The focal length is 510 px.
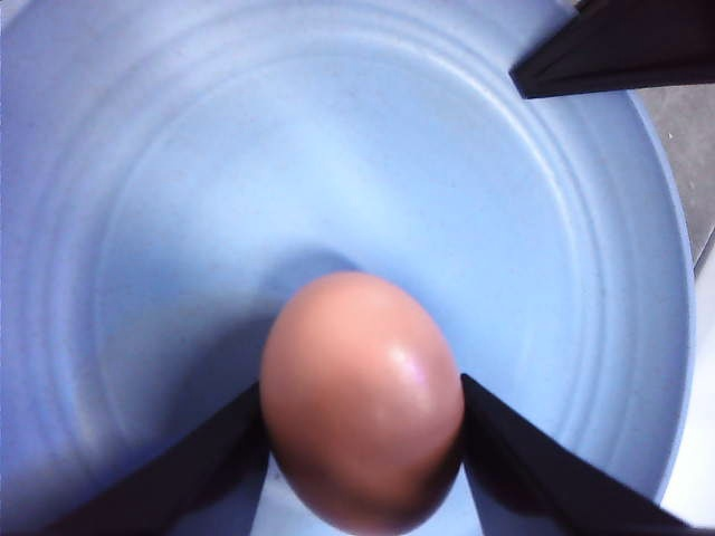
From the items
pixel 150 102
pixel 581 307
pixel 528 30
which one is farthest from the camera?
pixel 581 307

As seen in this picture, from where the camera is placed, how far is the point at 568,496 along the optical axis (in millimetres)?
74

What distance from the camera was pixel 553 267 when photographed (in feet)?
0.53

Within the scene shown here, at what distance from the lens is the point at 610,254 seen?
16.5 cm

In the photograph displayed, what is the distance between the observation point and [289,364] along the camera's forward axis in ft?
0.33

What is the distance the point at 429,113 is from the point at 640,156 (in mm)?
69

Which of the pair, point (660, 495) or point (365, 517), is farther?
point (660, 495)

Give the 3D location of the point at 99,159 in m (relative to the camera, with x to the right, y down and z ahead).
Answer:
(-0.060, -0.024, 0.113)

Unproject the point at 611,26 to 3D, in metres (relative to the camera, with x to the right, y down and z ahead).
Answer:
(0.061, -0.061, 0.129)

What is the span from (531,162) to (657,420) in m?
0.09

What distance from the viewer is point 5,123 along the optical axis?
0.322ft

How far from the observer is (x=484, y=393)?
0.11m

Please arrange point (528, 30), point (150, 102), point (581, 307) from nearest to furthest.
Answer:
point (150, 102), point (528, 30), point (581, 307)

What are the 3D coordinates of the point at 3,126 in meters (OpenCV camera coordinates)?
(-0.071, -0.027, 0.098)

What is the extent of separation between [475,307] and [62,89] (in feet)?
0.38

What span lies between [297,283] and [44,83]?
69 mm

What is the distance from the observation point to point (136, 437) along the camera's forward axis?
0.383 ft

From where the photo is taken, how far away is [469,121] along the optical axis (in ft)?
0.49

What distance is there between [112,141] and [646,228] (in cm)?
15.3

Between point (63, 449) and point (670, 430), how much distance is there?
0.16 metres

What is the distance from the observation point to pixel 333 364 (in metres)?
0.10

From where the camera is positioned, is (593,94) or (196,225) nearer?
(196,225)

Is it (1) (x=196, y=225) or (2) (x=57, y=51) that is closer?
(2) (x=57, y=51)
